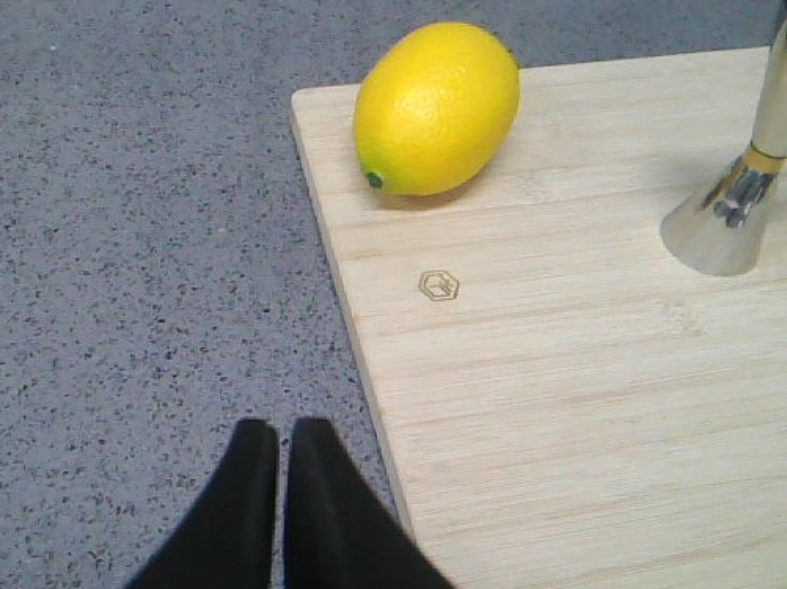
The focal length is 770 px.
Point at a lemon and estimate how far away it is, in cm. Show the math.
Position in the image: (435, 106)
Opposite edges: (436, 22), (436, 192)
Apparent span = 192 − 22 = 170 px
Physical span ≈ 7.4 cm
Depth = focal length × physical span / apparent span = 770 × 7.4 / 170 = 33.5 cm
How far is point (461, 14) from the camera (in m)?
0.493
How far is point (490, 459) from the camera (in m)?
0.281
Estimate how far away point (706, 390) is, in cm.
30.2
